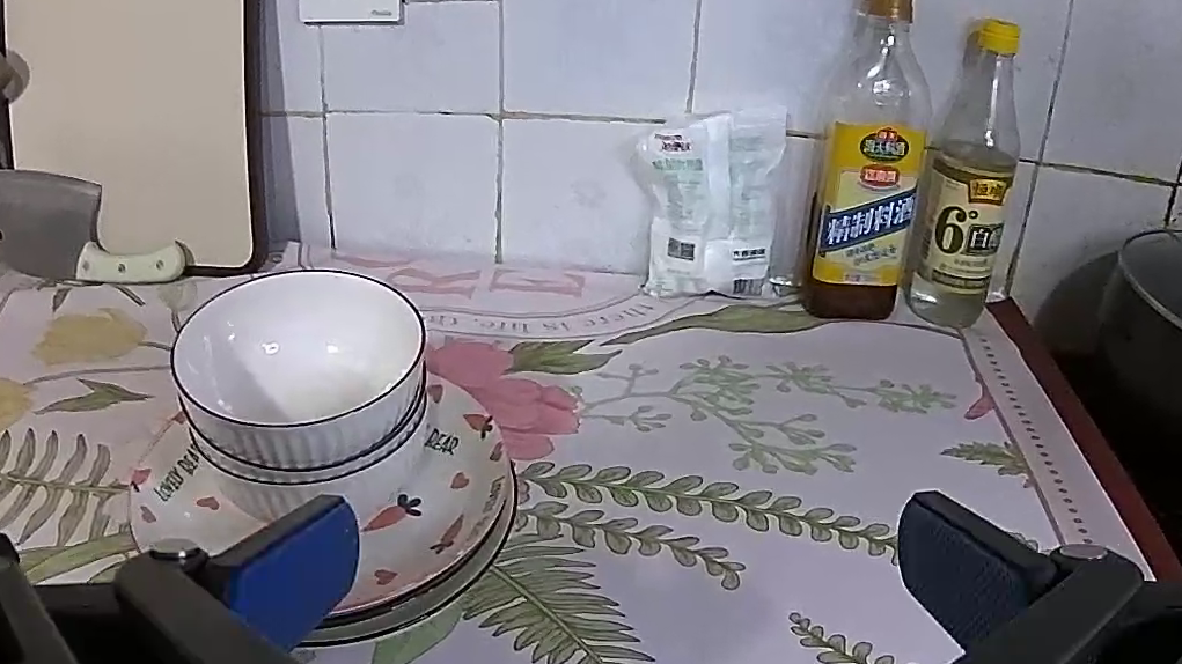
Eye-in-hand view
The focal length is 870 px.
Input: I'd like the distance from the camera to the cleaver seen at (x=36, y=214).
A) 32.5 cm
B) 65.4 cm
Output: B
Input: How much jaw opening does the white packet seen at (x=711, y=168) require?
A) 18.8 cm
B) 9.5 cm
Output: B
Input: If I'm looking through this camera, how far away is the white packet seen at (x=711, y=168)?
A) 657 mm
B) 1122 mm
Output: A
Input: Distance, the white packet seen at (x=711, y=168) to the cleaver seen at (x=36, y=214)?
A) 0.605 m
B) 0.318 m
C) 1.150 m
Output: A
